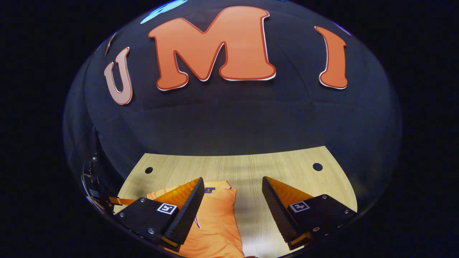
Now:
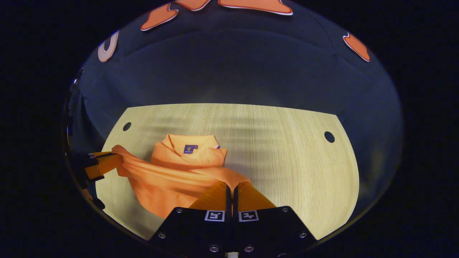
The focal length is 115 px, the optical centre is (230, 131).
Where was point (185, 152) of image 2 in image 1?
[205, 192]
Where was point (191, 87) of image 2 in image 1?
[204, 144]
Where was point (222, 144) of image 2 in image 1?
[233, 186]
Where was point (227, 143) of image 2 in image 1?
[236, 184]
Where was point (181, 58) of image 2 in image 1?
[196, 124]
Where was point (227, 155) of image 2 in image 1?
[237, 193]
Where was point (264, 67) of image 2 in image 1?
[257, 128]
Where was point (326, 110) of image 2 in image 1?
[314, 144]
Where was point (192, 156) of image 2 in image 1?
[212, 194]
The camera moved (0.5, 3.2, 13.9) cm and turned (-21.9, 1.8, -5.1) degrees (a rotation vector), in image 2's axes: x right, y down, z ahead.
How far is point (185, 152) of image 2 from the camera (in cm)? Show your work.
Same point in image 1: (205, 192)
Lens distortion: too large to triangulate
Estimated depth ≈ 29.4 cm
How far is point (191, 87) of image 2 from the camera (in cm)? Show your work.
Same point in image 1: (204, 144)
Lens distortion: too large to triangulate
Estimated depth ≈ 34.7 cm
